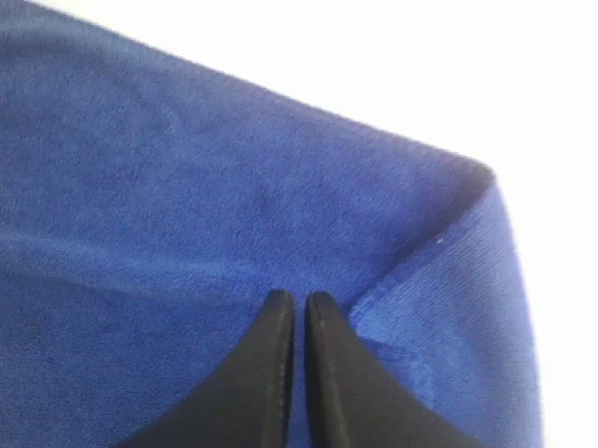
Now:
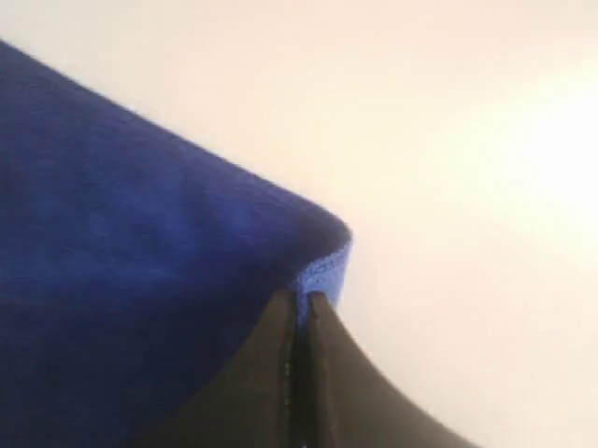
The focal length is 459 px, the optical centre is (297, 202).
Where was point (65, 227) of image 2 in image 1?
[311, 228]
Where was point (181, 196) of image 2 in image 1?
[411, 191]
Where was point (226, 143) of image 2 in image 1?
[450, 134]
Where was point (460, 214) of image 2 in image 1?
out of view
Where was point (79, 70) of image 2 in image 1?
[307, 89]
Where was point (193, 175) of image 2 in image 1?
[420, 169]
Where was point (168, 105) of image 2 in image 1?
[388, 107]
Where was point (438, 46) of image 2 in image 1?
out of view
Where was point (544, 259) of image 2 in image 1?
out of view
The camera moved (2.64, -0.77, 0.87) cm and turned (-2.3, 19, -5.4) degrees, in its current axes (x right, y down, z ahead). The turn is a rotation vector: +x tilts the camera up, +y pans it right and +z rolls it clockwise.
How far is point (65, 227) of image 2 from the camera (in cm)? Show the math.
Match in image 1: (311, 228)
Lens distortion: small
Without the rotation = (311, 228) rotated by (2.3, -19, 5.4) degrees = (153, 204)
Disparity in x = 153 - 65 = 88 px
Pixels from centre = 153 - 297 = -144 px
Depth = (focal length * move right - pixels from centre * move ahead) / disparity = (459 * 2.64 - (-144) * 0.87) / 88 = (1211.76 - (-125.28)) / 88 = 1337.04 / 88 = 15.2 cm
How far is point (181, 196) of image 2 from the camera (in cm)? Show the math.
Match in image 1: (411, 191)
Lens distortion: small
Without the rotation = (411, 191) rotated by (2.3, -19, 5.4) degrees = (258, 176)
Disparity in x = 258 - 181 = 77 px
Pixels from centre = 258 - 297 = -39 px
Depth = (focal length * move right - pixels from centre * move ahead) / disparity = (459 * 2.64 - (-39) * 0.87) / 77 = (1211.76 - (-33.93)) / 77 = 1245.69 / 77 = 16.2 cm
